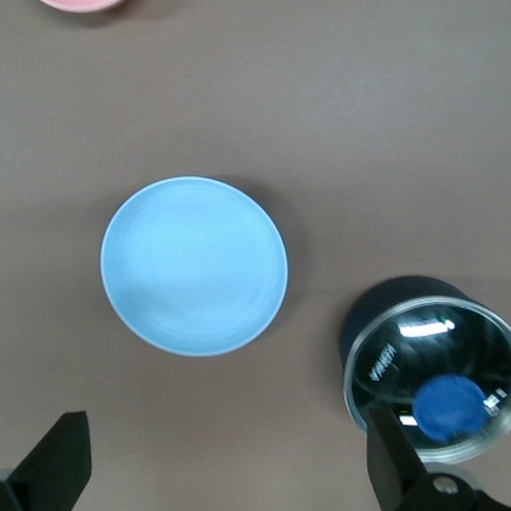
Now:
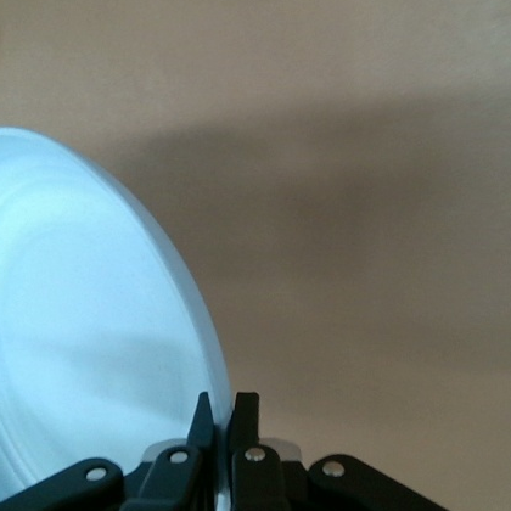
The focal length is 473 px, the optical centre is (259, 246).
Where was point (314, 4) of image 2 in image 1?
[69, 37]
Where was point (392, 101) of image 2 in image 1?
[126, 106]
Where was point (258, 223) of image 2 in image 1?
[36, 195]
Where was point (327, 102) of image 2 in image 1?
[82, 106]
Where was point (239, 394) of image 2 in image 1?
on the gripper
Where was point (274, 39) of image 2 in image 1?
[42, 59]
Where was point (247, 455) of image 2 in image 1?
on the gripper
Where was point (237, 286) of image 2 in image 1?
[22, 248]
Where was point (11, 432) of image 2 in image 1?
out of view
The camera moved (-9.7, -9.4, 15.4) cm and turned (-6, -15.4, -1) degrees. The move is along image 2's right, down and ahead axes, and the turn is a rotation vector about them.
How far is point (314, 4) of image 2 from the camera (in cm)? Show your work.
In image 1: (69, 37)
Lens distortion: small
Without the rotation = (69, 37) rotated by (6, 15.4, 1) degrees = (203, -11)
Disparity in x = 203 - 314 = -111 px
Pixels from centre = 203 - 259 = -56 px
Depth = (focal length * move right - pixels from centre * move ahead) / disparity = (473 * (-9.7) - (-56) * 15.4) / (-111) = (-4588.1 - (-862.4)) / (-111) = -3725.7 / (-111) = 33.6 cm
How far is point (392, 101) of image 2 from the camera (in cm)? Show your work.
In image 1: (126, 106)
Lens distortion: small
Without the rotation = (126, 106) rotated by (6, 15.4, 1) degrees = (257, 55)
Disparity in x = 257 - 392 = -135 px
Pixels from centre = 257 - 259 = -2 px
Depth = (focal length * move right - pixels from centre * move ahead) / disparity = (473 * (-9.7) - (-2) * 15.4) / (-135) = (-4588.1 - (-30.8)) / (-135) = -4557.3 / (-135) = 33.8 cm
